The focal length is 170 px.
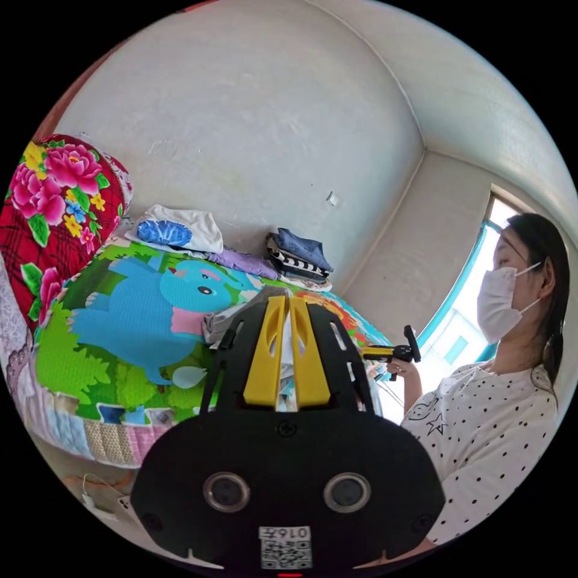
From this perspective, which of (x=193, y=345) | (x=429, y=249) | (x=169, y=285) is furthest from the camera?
(x=429, y=249)

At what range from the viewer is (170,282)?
22.57 inches

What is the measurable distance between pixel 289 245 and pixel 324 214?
794 millimetres

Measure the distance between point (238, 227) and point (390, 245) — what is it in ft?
7.505

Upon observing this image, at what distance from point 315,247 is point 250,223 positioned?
62.1 centimetres

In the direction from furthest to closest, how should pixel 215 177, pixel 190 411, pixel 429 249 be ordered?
pixel 429 249, pixel 215 177, pixel 190 411

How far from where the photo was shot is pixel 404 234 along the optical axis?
2221 mm

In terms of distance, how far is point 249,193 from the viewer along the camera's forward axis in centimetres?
121.4

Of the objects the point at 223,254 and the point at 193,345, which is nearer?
the point at 193,345

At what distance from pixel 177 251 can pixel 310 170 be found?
1323 mm

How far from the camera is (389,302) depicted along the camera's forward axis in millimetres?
2278

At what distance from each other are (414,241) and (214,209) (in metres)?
2.647

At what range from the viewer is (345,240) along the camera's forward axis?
2.136 meters

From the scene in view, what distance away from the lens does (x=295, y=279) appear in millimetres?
1375

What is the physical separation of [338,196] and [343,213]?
0.789 feet

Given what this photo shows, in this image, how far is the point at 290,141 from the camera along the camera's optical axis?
1068mm

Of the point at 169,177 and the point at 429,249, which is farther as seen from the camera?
the point at 429,249

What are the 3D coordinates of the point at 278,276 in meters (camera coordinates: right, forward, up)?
(-0.102, 1.307, 0.144)

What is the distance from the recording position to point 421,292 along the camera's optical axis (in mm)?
1991

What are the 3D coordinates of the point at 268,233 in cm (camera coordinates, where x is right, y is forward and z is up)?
(-21.3, 152.4, 57.3)

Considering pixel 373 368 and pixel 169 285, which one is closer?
pixel 169 285

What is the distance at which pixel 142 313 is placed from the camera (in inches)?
14.86

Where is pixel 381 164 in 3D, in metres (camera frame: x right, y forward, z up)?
(1.147, 1.606, 1.665)
